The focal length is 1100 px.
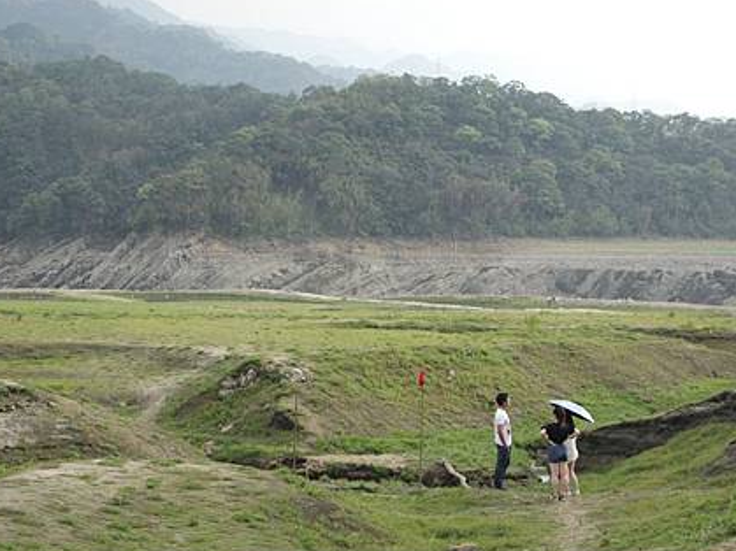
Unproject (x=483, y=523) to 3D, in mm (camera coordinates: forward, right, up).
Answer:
(20139, 2109, -4520)

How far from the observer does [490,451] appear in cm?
2814

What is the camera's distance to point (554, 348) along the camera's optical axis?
1437 inches

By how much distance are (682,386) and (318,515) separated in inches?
790

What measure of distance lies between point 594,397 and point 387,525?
15426 millimetres

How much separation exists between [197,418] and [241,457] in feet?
11.4

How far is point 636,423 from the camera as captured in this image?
27.2m

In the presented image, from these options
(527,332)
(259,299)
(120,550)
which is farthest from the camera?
(259,299)

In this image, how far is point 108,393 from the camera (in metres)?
31.0

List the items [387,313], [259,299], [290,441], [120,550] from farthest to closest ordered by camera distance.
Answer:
[259,299] → [387,313] → [290,441] → [120,550]

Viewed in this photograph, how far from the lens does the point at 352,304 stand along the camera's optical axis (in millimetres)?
63997

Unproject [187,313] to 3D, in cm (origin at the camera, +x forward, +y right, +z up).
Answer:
(5082, -835, -174)

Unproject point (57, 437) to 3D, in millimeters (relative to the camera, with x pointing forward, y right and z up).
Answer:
(21163, -5960, -3114)

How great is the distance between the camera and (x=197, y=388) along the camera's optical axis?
3111 cm

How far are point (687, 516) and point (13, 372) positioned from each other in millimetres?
21245

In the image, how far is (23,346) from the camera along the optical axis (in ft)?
116

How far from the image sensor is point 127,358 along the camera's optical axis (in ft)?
114

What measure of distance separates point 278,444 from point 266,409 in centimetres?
164

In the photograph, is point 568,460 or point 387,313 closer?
point 568,460

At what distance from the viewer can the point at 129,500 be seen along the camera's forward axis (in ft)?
58.4

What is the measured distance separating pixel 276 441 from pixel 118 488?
9.43 m

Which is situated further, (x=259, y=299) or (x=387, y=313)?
(x=259, y=299)

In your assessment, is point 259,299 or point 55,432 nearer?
point 55,432
